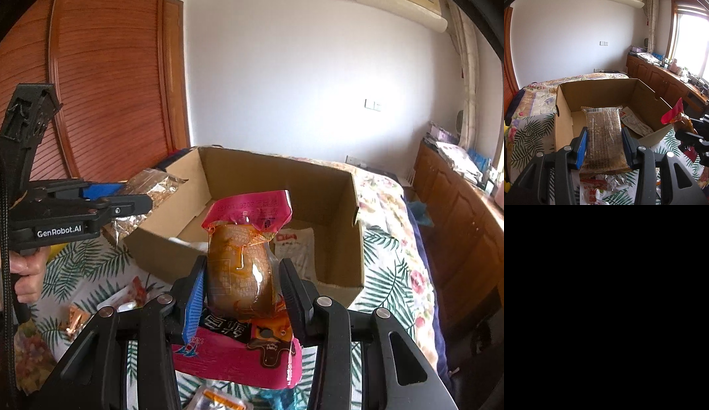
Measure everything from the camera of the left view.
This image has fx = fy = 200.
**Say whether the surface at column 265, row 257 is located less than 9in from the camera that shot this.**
Yes

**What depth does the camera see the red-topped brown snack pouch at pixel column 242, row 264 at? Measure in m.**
Roughly 0.098m

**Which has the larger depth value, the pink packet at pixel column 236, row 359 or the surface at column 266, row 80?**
The surface at column 266, row 80

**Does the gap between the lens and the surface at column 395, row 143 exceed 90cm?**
Yes

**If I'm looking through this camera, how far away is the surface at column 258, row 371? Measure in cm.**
Roughly 7.3cm

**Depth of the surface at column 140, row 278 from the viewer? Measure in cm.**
Roughly 28.1cm

